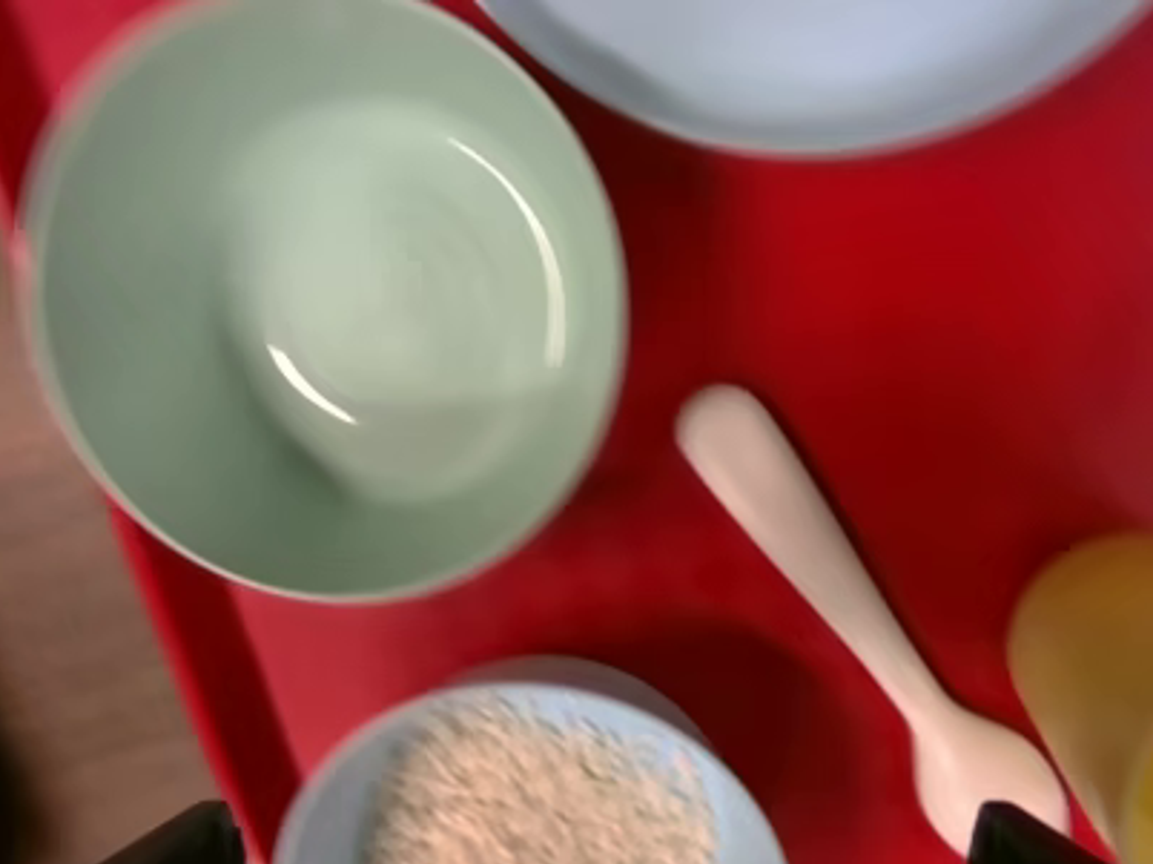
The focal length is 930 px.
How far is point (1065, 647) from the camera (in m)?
0.198
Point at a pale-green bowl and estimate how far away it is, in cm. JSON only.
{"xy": [319, 271], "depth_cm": 22.2}
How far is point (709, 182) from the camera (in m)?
0.215
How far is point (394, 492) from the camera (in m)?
0.236
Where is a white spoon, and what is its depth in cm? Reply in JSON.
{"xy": [985, 764], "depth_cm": 23.8}
